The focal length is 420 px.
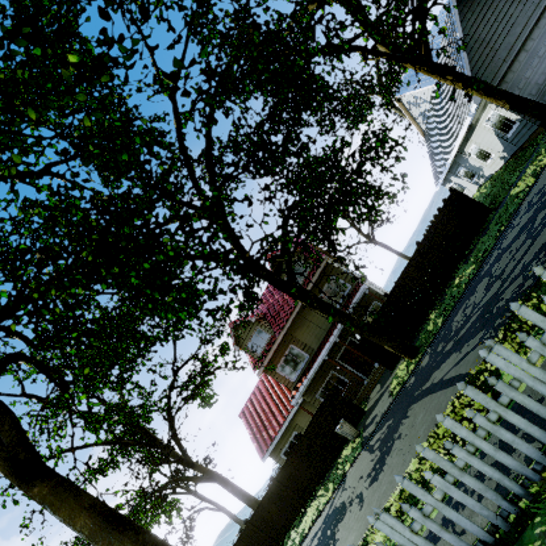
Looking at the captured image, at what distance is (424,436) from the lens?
8.58 m

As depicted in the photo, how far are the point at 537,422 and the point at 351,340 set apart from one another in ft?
68.3

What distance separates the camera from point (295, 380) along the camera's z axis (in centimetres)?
2578

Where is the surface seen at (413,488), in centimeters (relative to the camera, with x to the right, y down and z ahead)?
(139, 212, 385)

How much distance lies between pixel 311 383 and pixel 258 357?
368 cm

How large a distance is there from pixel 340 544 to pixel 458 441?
5.72 m

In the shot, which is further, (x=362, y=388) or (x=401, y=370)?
(x=362, y=388)

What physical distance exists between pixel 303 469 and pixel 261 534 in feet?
14.1

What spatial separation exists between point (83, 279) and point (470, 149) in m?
22.8

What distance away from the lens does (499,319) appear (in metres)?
8.38

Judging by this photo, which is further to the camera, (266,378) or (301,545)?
(266,378)

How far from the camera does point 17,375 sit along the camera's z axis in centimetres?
1891

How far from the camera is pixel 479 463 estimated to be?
3.68m

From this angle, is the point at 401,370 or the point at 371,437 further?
the point at 401,370

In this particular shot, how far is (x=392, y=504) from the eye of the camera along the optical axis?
7.66 meters

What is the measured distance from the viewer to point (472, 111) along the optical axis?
1881 centimetres

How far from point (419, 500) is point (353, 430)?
1162 centimetres

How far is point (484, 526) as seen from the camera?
4036 mm

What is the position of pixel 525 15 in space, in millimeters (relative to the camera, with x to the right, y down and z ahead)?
(10943, -11008, 17836)

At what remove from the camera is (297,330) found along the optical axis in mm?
25786

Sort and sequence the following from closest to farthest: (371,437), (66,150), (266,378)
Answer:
(66,150)
(371,437)
(266,378)

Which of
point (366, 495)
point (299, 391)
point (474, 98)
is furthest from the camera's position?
point (299, 391)

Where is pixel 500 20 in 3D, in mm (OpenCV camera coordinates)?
(9986, -10900, 18134)
